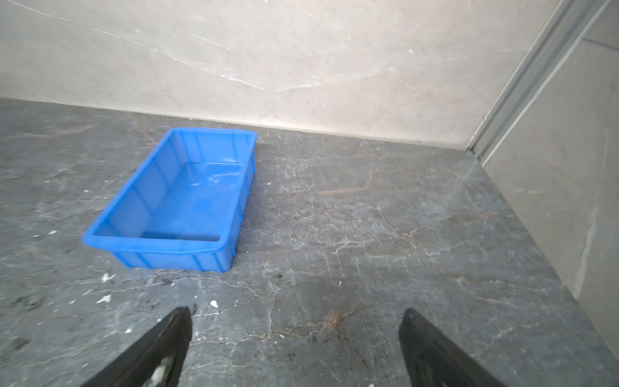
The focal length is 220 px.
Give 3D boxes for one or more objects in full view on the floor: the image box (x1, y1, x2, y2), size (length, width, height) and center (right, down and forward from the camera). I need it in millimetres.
1. blue plastic bin: [83, 128, 257, 272]; [197, 138, 62]; [-143, -1, 276] mm

